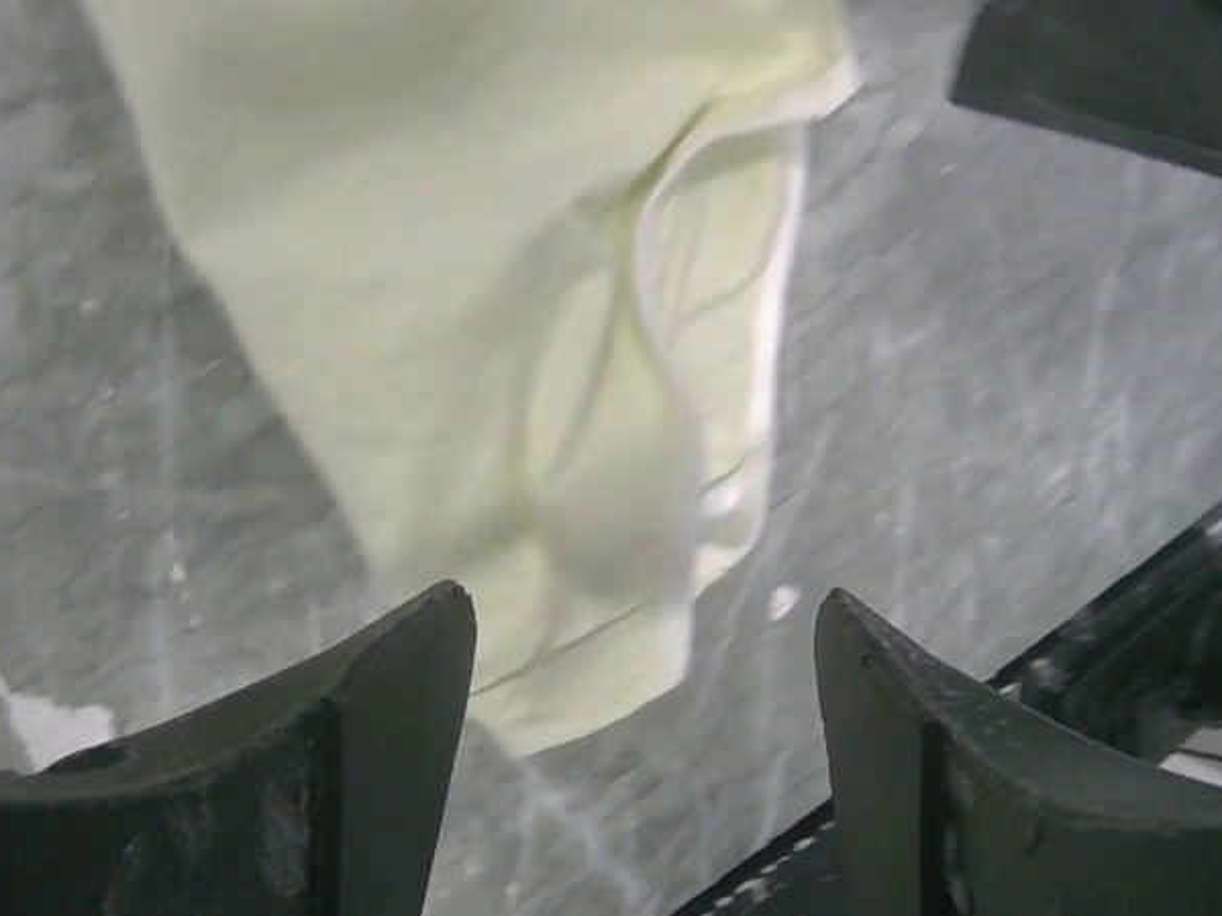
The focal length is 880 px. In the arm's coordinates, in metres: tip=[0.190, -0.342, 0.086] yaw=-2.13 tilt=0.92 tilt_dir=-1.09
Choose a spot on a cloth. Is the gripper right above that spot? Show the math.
Cloth: at (478, 184)
Where the gripper would land: (484, 534)
Error right in the image ≈ -0.002 m
Error up in the image ≈ 0.080 m
Image right, in the arm's axes = (cos(yaw), sin(yaw)) = (cos(-2.13), sin(-2.13)) = (-0.531, -0.848)
Image up, in the arm's axes = (-sin(yaw), cos(yaw)) = (0.848, -0.531)
Move = error right * image right + error up * image up = -0.002 * (-0.531, -0.848) + 0.080 * (0.848, -0.531) = (0.069, -0.041) m
New position = tip + move = (0.190, -0.342) + (0.069, -0.041) = (0.259, -0.383) m
Length of the move = sqrt(0.069^2 + (-0.041)^2) = 0.080 m
Lined up (within 0.02 m)? 0.080 >= 0.02, so no
